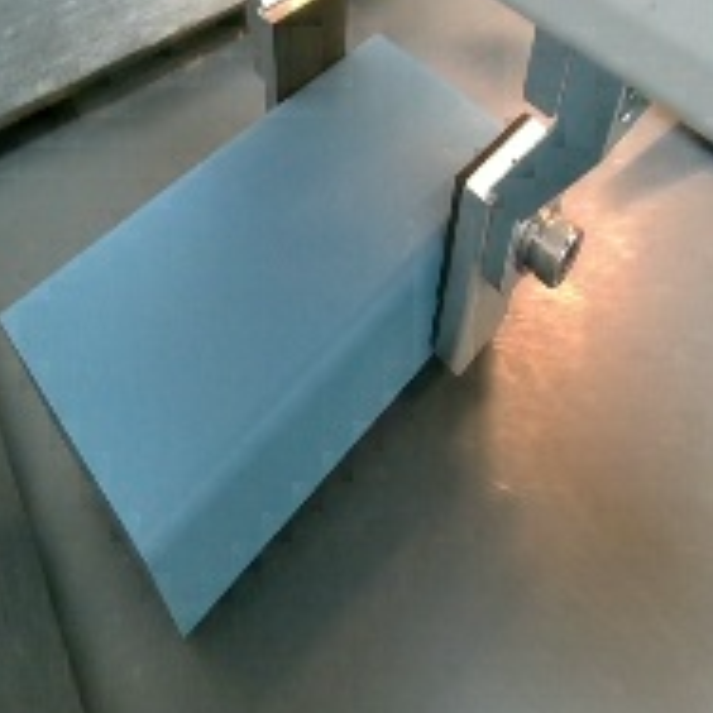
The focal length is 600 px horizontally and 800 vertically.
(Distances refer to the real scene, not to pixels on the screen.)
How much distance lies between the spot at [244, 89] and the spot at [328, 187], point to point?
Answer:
My estimate is 11.3 cm.
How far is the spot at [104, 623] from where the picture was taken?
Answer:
It's about 11.6 cm away.
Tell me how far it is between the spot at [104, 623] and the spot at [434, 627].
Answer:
Estimated: 6.5 cm.
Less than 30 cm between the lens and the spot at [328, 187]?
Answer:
yes
